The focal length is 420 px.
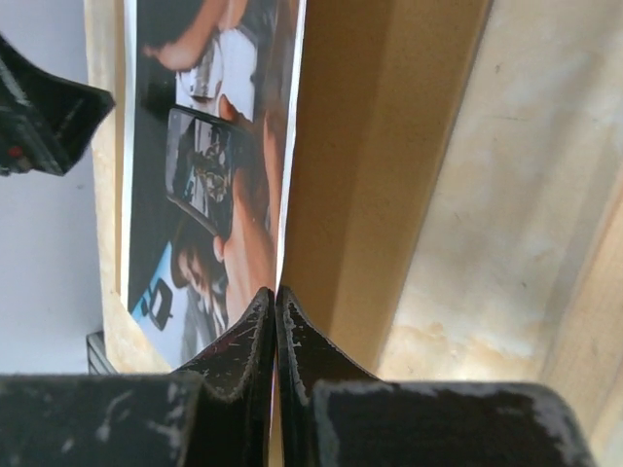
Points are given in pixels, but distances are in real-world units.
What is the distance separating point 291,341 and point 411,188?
9.1 cm

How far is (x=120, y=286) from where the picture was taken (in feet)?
1.390

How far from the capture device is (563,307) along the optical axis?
5.19 inches

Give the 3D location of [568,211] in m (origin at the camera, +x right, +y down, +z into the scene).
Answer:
(0.075, -0.006, 0.127)

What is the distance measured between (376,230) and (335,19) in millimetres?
89

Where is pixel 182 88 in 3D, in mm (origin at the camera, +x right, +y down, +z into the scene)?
(-81, -91, 258)

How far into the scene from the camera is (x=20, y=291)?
1.562 ft

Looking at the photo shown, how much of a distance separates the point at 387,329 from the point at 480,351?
1.59 inches

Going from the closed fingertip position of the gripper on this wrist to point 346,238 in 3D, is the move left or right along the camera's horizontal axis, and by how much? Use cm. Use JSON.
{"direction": "right", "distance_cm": 2.8}

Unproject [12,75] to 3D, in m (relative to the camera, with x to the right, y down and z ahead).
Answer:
(-0.170, -0.090, 0.228)

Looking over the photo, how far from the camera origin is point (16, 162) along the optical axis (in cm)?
26.4

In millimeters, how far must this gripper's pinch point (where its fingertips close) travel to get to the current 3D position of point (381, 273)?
53

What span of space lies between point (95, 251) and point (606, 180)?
54.1 centimetres

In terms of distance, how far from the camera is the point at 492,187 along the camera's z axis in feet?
0.464

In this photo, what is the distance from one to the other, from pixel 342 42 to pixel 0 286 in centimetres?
48.7

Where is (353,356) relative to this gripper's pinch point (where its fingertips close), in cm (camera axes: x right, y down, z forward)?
(3.2, 3.7, 5.2)

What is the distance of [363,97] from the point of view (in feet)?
0.565

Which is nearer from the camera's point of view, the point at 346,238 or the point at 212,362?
the point at 212,362

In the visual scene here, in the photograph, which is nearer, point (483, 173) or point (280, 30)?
point (483, 173)

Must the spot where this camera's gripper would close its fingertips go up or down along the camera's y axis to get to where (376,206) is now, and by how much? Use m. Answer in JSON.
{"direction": "up", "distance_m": 0.033}

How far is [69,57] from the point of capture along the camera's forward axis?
0.437 m

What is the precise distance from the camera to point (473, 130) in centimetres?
14.3

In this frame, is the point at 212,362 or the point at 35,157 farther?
the point at 35,157

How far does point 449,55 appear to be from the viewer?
5.67 inches

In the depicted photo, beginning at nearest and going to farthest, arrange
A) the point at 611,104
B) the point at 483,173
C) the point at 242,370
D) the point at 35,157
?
the point at 242,370, the point at 611,104, the point at 483,173, the point at 35,157

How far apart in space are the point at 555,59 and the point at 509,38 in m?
0.015

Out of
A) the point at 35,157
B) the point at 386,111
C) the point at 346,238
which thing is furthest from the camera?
the point at 35,157
